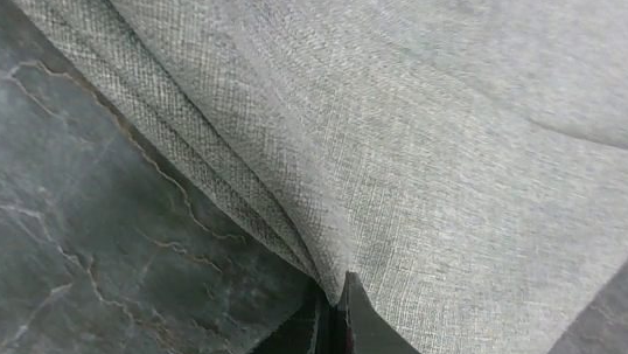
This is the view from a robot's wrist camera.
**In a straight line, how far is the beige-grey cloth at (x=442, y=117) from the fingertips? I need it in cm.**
7.4

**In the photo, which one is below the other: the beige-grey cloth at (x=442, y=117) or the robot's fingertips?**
the robot's fingertips

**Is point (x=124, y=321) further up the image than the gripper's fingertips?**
no

